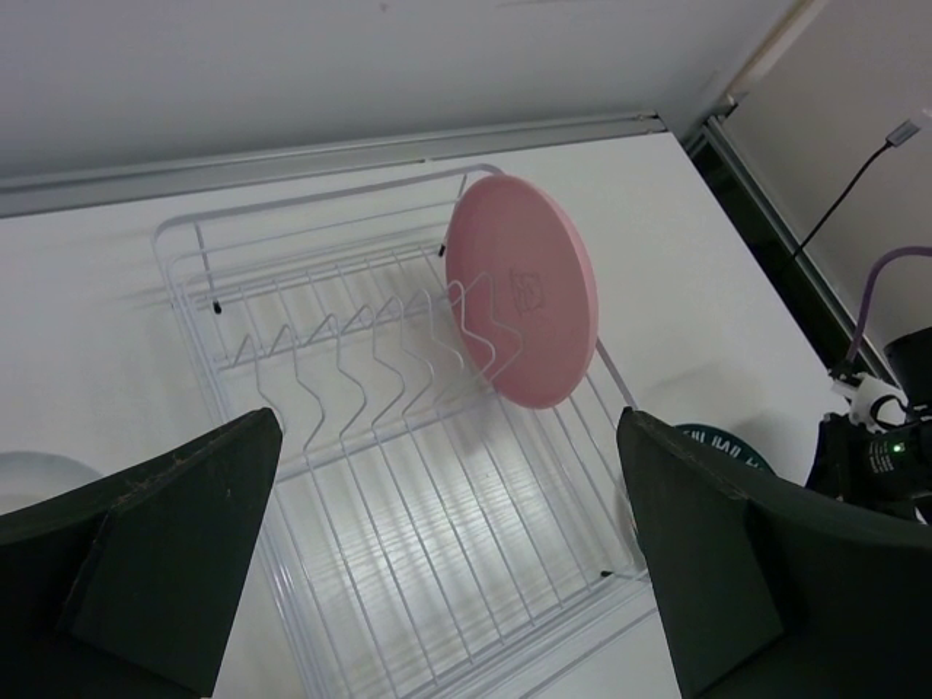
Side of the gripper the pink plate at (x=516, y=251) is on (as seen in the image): right
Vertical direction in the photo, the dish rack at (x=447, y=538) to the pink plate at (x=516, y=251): up.
